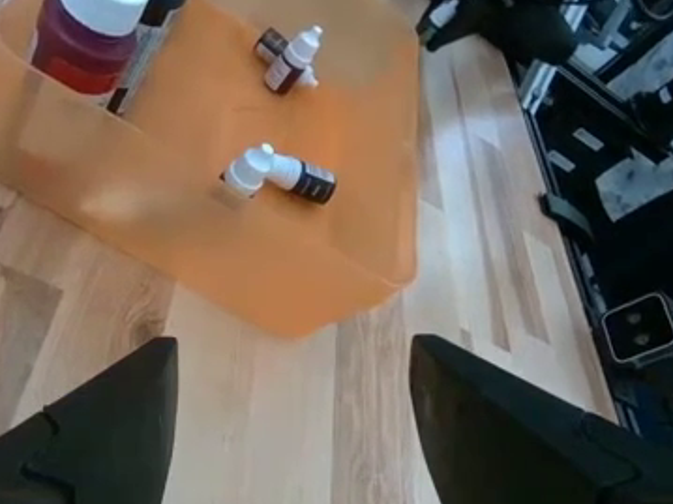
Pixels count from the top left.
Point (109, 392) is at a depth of 7.7 centimeters.
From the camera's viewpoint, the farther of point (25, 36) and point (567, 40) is point (567, 40).
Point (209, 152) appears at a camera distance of 32.7 centimeters.
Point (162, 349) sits 9.7 centimeters from the camera.
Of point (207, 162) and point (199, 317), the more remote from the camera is point (207, 162).
